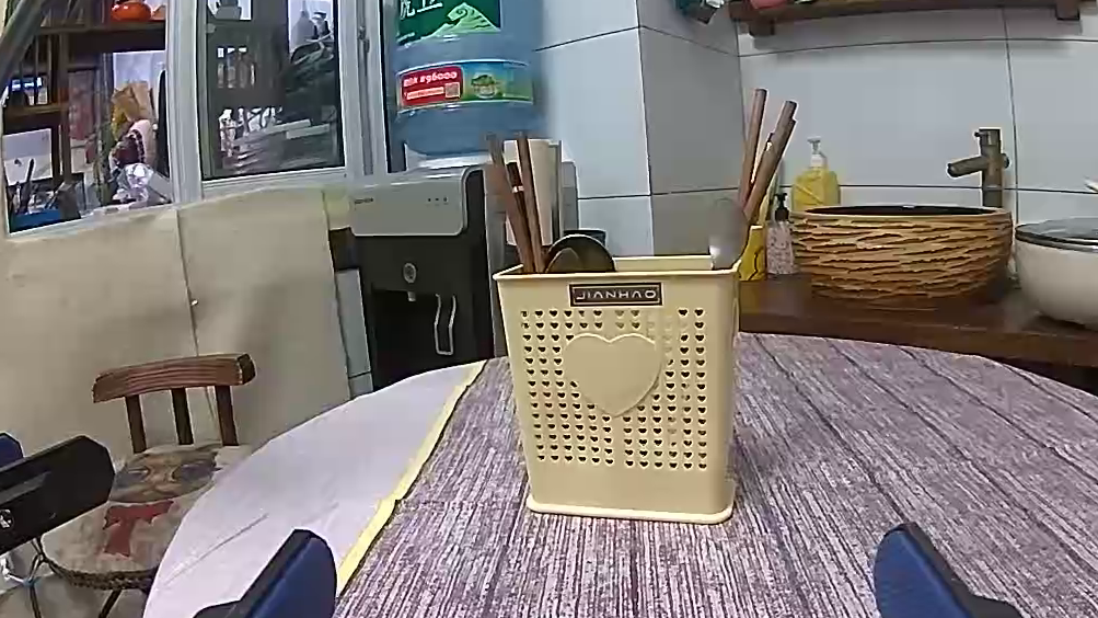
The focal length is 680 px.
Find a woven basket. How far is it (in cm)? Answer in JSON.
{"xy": [914, 258], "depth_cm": 87.8}
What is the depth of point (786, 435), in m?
0.522
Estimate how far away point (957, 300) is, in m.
0.913
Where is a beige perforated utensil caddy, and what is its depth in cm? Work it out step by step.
Pixel: (622, 366)
Opposite edges: (513, 388), (734, 388)
Apparent span = 734 − 513 = 221 px
True span ≈ 13.2 cm
Distance from the camera = focal length × true span ÷ apparent span = 680 × 13.2 ÷ 221 = 40.6 cm
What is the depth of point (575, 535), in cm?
39.6
